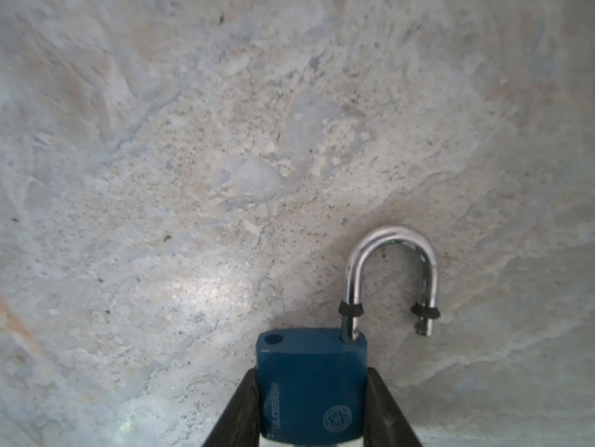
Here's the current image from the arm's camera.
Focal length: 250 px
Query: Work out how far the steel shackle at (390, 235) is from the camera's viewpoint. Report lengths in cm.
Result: 8.0
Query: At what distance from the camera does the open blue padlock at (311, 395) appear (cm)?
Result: 7.7
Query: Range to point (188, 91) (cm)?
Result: 8.2
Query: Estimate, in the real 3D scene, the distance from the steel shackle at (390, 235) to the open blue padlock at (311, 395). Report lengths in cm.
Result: 5.4
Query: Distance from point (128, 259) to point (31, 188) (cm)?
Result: 3.9
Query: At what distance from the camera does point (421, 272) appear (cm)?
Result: 8.4
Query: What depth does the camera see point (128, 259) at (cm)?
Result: 9.2
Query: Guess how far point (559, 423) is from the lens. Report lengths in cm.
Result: 9.0
